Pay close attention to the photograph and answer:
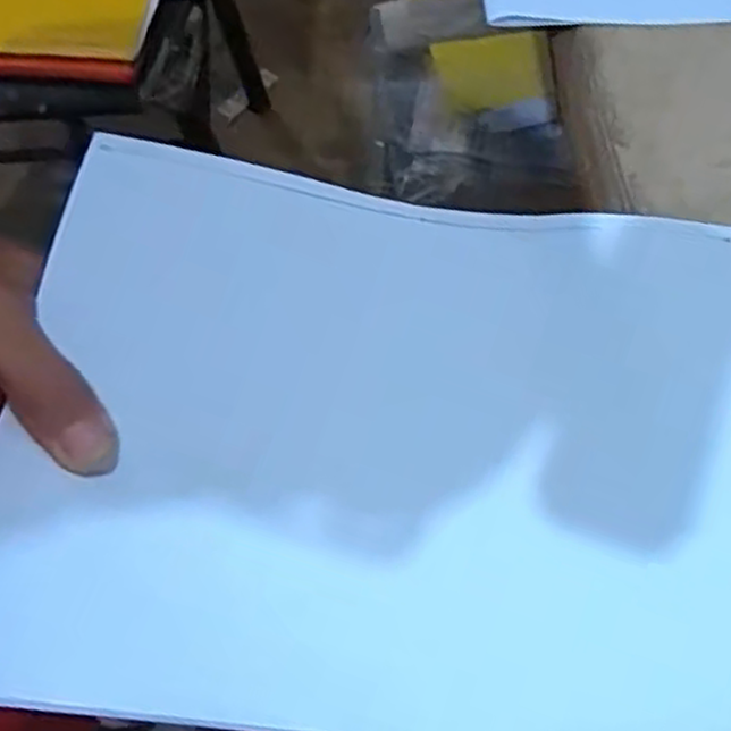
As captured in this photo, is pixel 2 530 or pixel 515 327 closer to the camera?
pixel 2 530

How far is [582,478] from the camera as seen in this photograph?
0.32 meters

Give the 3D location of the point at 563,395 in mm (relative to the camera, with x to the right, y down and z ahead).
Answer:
(81, 12, 330)

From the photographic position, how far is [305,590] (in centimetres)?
30.5

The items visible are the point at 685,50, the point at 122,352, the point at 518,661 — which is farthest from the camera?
the point at 685,50

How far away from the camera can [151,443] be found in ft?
1.05

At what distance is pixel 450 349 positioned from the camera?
0.34 meters

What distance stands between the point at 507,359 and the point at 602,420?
45 mm

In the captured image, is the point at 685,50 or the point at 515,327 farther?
the point at 685,50

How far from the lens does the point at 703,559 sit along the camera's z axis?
0.969 feet

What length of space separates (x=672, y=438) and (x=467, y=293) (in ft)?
0.34

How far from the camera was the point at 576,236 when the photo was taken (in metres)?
0.35

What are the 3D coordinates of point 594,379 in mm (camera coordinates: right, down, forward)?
(93, 6, 329)

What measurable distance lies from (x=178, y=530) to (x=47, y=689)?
62mm

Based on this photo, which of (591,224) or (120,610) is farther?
(591,224)

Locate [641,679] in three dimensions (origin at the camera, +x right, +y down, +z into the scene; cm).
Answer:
(9.7, 11.0, 28.3)

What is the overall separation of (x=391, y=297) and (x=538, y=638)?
0.15 m

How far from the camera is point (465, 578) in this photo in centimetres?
30.7

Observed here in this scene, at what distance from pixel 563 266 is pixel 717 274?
0.214 feet

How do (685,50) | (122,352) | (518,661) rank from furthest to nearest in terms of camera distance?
(685,50) > (122,352) > (518,661)

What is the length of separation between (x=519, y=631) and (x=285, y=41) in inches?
53.04

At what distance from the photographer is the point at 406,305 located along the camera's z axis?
34.8 cm

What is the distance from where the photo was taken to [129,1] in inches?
33.00
